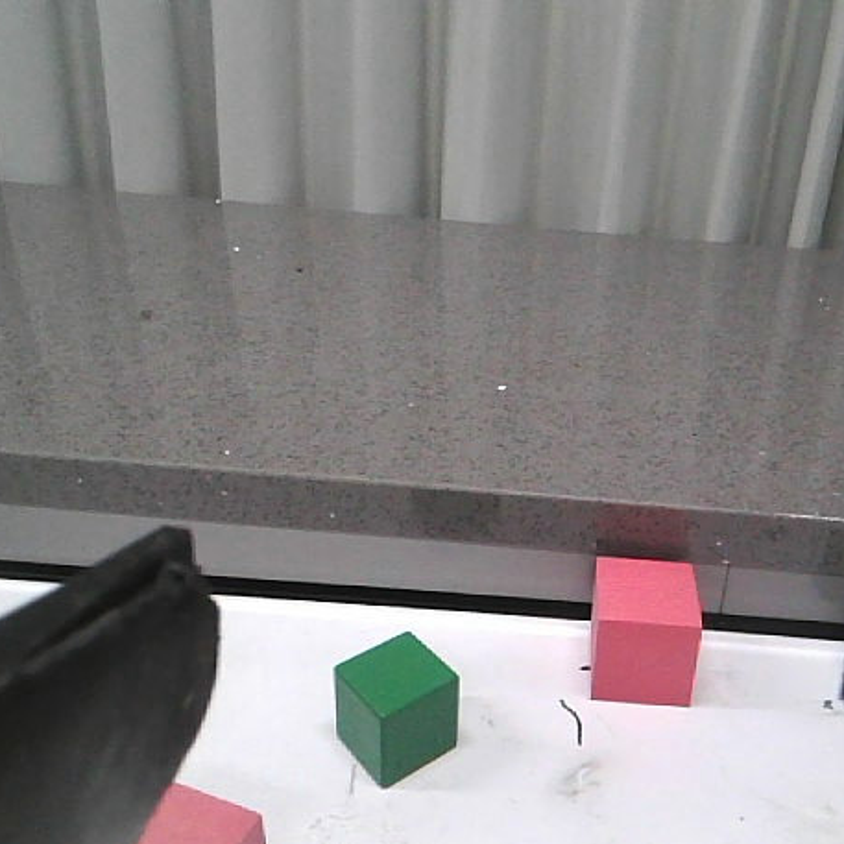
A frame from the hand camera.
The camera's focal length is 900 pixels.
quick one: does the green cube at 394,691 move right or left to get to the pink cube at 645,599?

right

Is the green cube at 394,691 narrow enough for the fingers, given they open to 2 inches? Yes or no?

no

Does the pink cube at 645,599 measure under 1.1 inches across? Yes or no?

no

